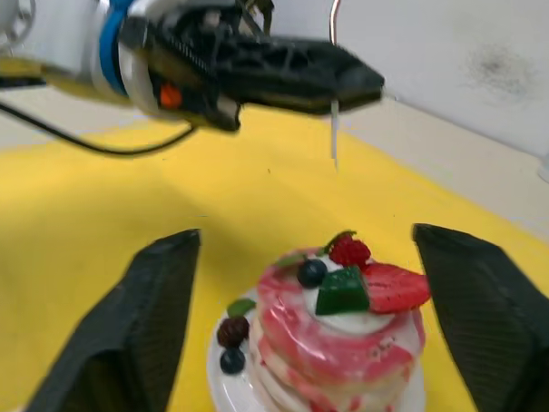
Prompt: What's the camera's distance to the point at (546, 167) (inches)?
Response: 19.9 inches

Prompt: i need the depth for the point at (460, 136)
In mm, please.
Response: 606 millimetres

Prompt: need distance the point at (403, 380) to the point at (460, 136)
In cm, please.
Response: 55.3 centimetres

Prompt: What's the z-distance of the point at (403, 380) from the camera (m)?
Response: 0.164 metres

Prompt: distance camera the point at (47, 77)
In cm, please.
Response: 19.9 centimetres

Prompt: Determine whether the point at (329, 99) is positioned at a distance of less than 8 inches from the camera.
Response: yes

